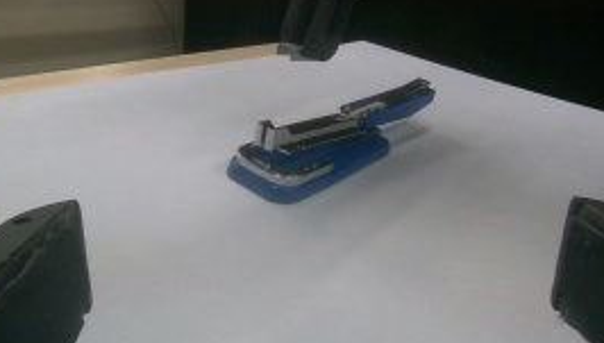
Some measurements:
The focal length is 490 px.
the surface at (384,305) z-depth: 9.3 inches
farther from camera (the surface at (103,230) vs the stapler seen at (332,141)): the stapler seen at (332,141)
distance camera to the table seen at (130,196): 11.1 inches
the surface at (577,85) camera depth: 33.8 inches
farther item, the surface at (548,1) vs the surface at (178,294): the surface at (548,1)
